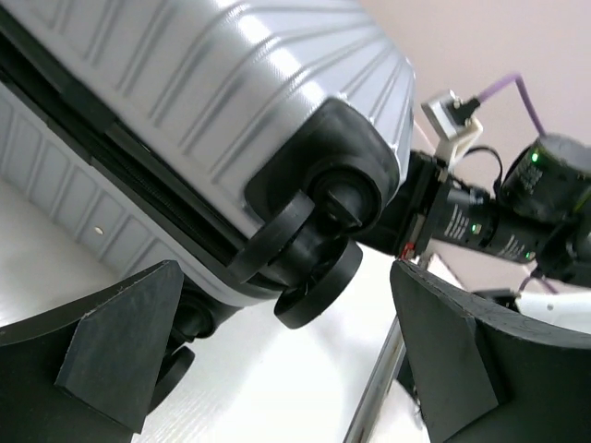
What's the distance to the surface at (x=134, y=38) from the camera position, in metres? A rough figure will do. Approx. 0.16 metres.
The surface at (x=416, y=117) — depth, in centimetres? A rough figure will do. Approx. 73 centimetres.
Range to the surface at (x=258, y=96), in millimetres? Approx. 162 millimetres.
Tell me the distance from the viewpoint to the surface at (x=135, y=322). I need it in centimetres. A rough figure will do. Approx. 11 centimetres.
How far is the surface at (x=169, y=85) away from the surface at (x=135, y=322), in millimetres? Approx. 114 millimetres.
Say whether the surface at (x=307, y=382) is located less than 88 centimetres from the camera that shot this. Yes.
